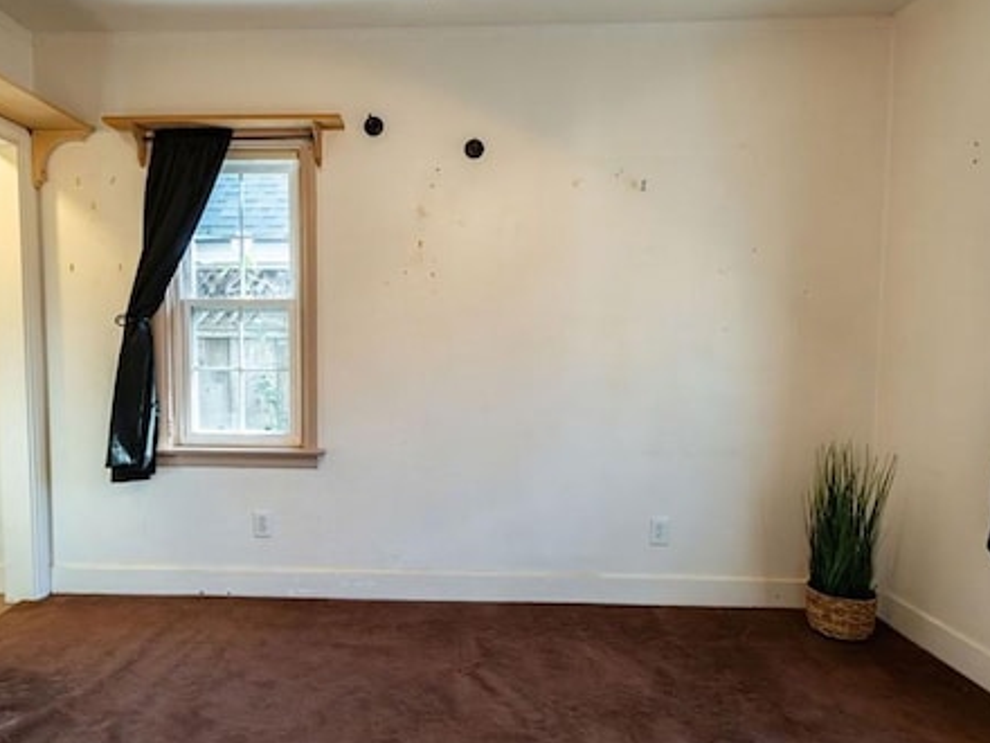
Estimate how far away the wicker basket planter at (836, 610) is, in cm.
245.7
